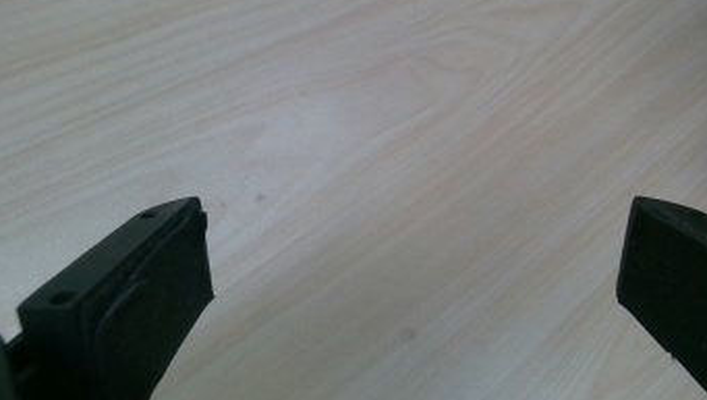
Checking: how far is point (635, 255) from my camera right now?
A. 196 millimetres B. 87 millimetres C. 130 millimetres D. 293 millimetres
B. 87 millimetres
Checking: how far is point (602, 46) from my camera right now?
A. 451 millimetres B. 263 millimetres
B. 263 millimetres
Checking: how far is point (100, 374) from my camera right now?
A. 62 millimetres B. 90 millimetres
A. 62 millimetres
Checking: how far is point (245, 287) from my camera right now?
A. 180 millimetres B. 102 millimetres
A. 180 millimetres
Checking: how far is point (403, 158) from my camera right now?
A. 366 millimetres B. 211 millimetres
B. 211 millimetres
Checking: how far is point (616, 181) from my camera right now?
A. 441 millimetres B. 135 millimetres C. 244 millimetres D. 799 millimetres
C. 244 millimetres
